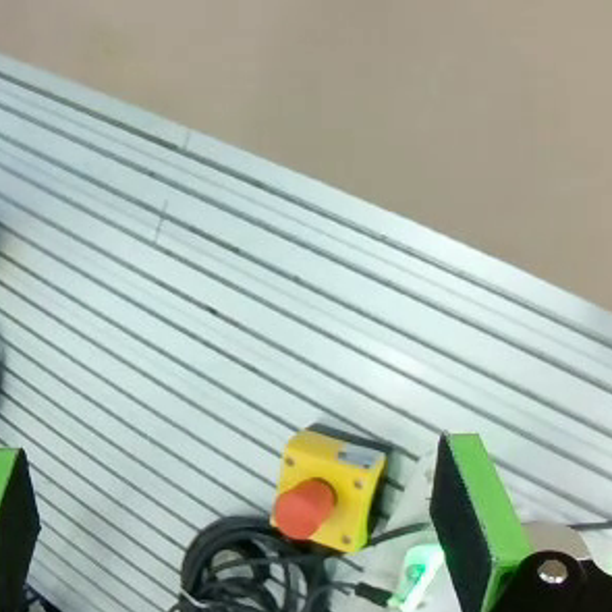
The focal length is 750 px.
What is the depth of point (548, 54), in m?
0.36
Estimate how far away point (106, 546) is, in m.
0.77
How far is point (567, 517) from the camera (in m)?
0.51
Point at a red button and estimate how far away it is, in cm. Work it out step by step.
Pixel: (301, 509)
Edges: (281, 530), (327, 485)
Apparent span = sqrt((327 - 281)^2 + (530 - 485)^2) = 64 px
Physical span: about 4.8 cm
Depth = focal length * physical span / apparent span = 750 * 4.8 / 64 = 56.2 cm
